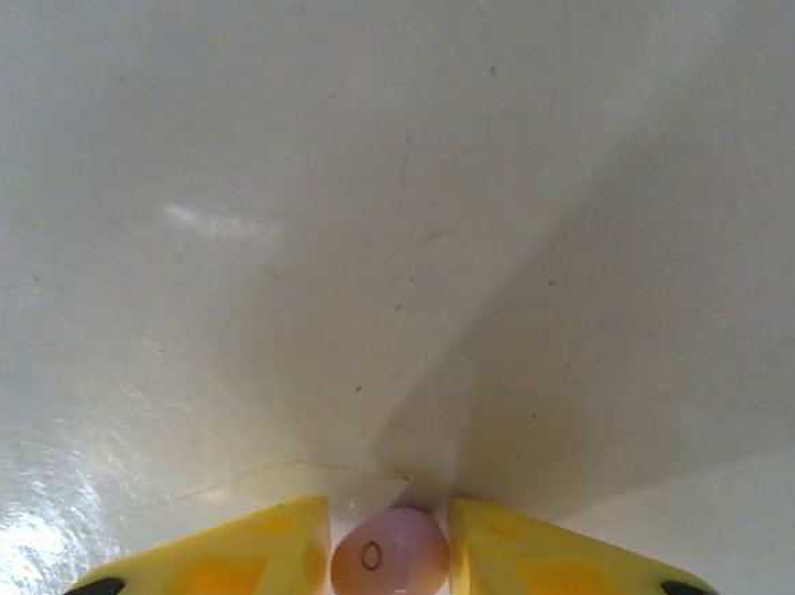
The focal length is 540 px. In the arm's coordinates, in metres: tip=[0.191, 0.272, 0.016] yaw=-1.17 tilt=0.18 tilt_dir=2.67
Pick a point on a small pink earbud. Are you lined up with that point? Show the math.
Small pink earbud: pixel (388, 561)
Where the gripper would land: (388, 523)
Gap right in the picture ~ 0.002 m
Gap up in the picture ~ 0.004 m
Picture right, in the arm's axes = (cos(yaw), sin(yaw)) = (cos(-1.17), sin(-1.17)) = (0.390, -0.921)
Picture up, in the arm's axes = (-sin(yaw), cos(yaw)) = (0.921, 0.390)
Move = gap right * picture right + gap up * picture up = 0.002 * (0.390, -0.921) + 0.004 * (0.921, 0.390) = (0.004, 0.000) m
Target = tip + move = (0.191, 0.272) + (0.004, 0.000) = (0.195, 0.272) m
Length of the move = sqrt(0.004**2 + 0.000**2) = 0.004 m
Lined up (within 0.02 m)? 0.004 < 0.02, so yes
